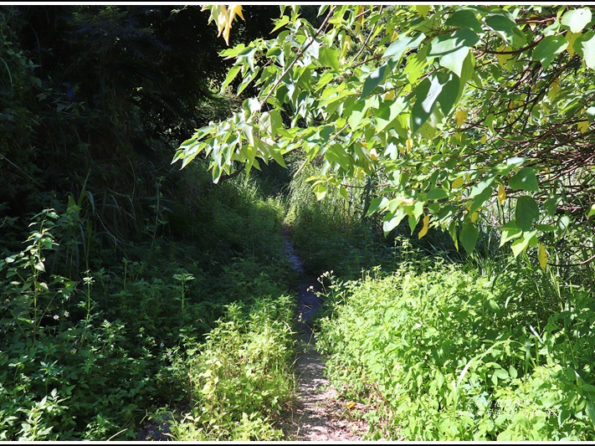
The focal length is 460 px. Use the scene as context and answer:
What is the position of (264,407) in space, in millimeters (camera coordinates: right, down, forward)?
(-212, 1189, 2964)

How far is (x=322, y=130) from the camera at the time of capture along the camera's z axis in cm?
173

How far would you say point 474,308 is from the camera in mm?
2875

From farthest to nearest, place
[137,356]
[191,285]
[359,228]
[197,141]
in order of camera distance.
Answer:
[359,228] > [191,285] > [137,356] > [197,141]

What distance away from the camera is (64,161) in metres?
4.32

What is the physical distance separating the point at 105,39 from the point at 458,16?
4.09 metres

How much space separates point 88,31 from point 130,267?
2273 millimetres

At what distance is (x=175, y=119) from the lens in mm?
6146

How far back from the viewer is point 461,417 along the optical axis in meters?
2.27

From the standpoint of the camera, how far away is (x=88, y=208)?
4.31 m

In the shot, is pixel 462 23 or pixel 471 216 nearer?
pixel 462 23

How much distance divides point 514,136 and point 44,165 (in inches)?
154

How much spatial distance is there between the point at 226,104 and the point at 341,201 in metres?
2.76

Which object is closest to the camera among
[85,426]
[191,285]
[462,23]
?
[462,23]

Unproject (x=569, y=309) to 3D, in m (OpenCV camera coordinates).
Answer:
(1.62, 0.51, 2.76)

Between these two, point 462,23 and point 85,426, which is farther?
point 85,426

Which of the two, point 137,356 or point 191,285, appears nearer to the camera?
point 137,356

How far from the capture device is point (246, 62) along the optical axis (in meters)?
1.90

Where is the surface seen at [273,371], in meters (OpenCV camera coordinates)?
(-0.17, 1.06, 3.28)

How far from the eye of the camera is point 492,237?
468 cm

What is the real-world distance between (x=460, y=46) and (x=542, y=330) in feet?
7.71

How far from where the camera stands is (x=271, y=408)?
2951 millimetres

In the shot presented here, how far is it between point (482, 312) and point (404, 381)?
0.66 meters
